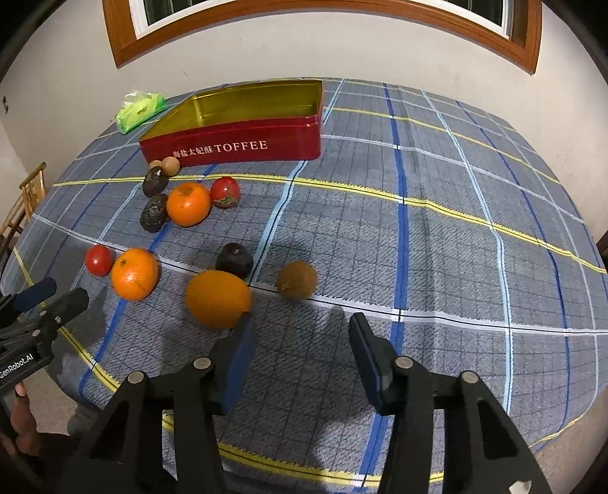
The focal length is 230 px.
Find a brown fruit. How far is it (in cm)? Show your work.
Pixel: (296, 280)
Endpoints: (276, 277), (317, 283)
Size in pixels = √((317 - 276)² + (283 - 277)²) = 41 px
Real size ≈ 2.5 cm
Distance from the camera = focal length × real size / size in pixels = 230 × 2.5 / 41 = 14.0 cm
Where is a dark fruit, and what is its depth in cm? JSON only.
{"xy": [234, 260], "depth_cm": 15.0}
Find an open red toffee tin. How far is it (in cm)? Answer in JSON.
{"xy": [235, 125], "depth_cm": 20.6}
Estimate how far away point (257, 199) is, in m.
0.20
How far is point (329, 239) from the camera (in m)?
0.18
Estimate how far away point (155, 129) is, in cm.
24.8
